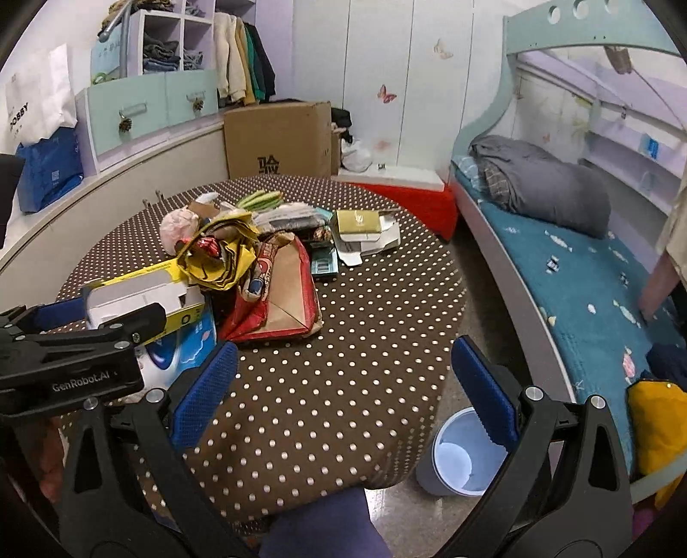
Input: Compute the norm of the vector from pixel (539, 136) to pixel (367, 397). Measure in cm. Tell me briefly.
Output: Measured point to point, pixel (539, 136) and pixel (367, 397) are 208.9 cm apart.
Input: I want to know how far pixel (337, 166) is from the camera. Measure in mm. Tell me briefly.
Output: The distance between the lens and pixel (337, 166) is 1471 mm.
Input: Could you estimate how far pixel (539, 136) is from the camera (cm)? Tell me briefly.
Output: The camera sees pixel (539, 136) at a depth of 136.2 cm.
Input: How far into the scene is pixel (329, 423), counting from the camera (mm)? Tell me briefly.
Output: Measured from the camera, pixel (329, 423) is 151 mm away.
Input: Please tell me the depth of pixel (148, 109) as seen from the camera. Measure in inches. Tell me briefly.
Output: Pixel (148, 109) appears at a camera distance of 24.8 in.
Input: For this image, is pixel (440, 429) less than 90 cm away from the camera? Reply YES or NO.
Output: YES
